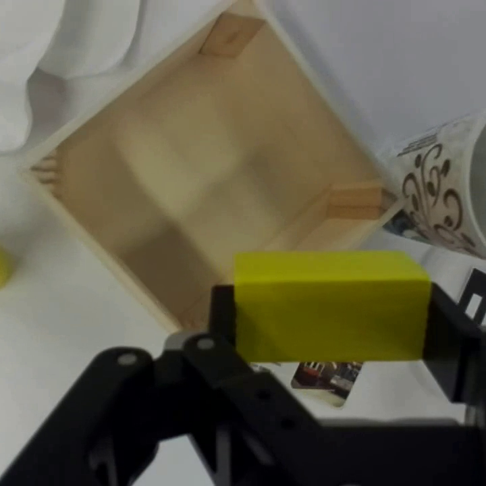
Looking through the camera, the wooden box is about 28.2 centimeters away.
The yellow rectangular block has a width of 3.6 centimeters.
By my estimate, the yellow rectangular block is 14.7 centimeters from the camera.
Physically, the yellow rectangular block is about 5.9 centimeters in length.
